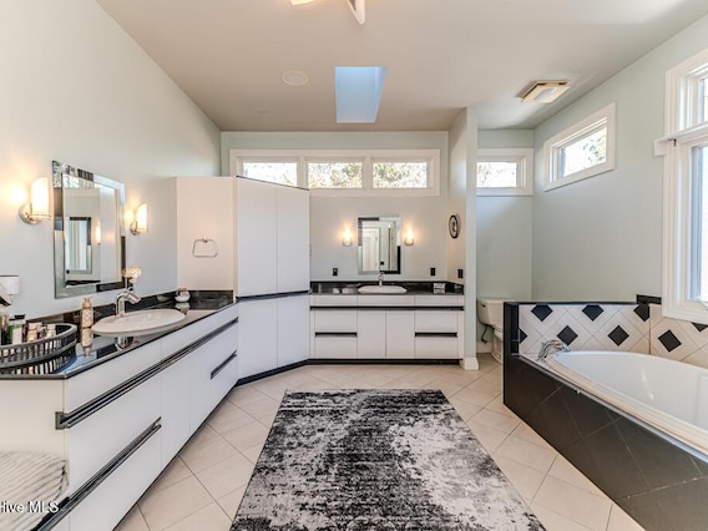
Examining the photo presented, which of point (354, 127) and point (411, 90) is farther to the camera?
point (354, 127)

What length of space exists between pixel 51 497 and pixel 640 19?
13.7 feet

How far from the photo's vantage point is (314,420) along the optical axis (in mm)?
2463

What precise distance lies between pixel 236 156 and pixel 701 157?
4.63 meters

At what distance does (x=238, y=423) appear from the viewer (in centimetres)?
243

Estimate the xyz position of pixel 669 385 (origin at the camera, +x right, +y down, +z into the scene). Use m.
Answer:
(2.25, 0.86, 2.31)

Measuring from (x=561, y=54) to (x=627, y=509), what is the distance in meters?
3.22

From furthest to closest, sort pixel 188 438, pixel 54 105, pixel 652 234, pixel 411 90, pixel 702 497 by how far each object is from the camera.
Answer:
pixel 411 90 > pixel 652 234 > pixel 188 438 > pixel 54 105 > pixel 702 497

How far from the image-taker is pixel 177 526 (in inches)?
58.3

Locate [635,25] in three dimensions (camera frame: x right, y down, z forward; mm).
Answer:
(2053, -1761, 2360)

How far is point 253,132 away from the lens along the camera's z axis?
422 centimetres

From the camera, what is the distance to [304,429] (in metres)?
2.34

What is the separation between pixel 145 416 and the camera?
158 cm

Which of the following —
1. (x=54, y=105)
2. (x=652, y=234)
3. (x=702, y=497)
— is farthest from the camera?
(x=652, y=234)

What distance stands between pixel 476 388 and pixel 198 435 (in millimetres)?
2564

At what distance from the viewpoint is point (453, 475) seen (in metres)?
1.88

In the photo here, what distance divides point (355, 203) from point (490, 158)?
1.95 meters

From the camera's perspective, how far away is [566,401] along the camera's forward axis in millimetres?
2065

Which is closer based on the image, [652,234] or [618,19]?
[618,19]

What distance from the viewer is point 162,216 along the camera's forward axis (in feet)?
9.25

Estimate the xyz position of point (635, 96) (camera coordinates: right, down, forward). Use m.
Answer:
(2.46, -1.49, 2.83)

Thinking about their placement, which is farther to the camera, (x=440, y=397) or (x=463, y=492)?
(x=440, y=397)

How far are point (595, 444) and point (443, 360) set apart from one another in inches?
79.3
